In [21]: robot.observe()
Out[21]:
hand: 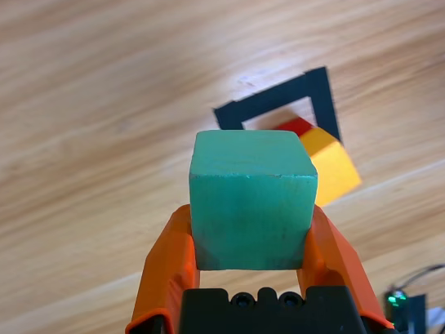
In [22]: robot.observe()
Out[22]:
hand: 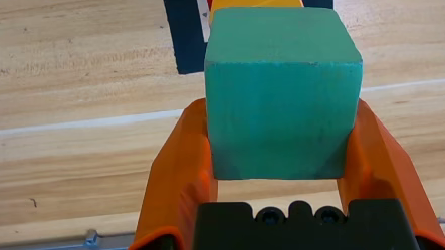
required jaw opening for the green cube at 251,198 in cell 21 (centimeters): 4
